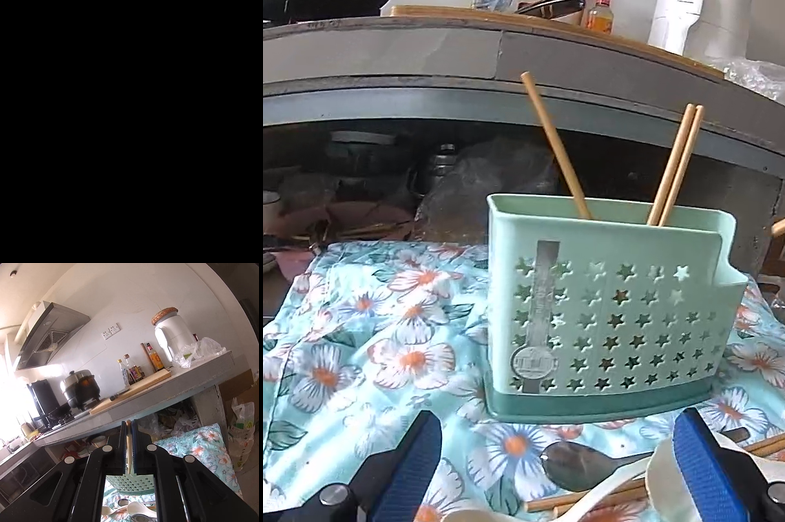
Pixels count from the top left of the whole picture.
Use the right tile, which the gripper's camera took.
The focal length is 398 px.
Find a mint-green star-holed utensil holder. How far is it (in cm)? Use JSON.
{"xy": [609, 318], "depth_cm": 23.6}
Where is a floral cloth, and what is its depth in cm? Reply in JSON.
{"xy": [331, 371], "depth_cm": 25.9}
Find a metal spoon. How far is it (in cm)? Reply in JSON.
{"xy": [576, 460], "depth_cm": 23.5}
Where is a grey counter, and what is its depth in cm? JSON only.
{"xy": [492, 54], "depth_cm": 33.9}
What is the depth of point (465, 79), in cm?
34.7
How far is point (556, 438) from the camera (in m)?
0.252
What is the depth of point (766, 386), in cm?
31.6
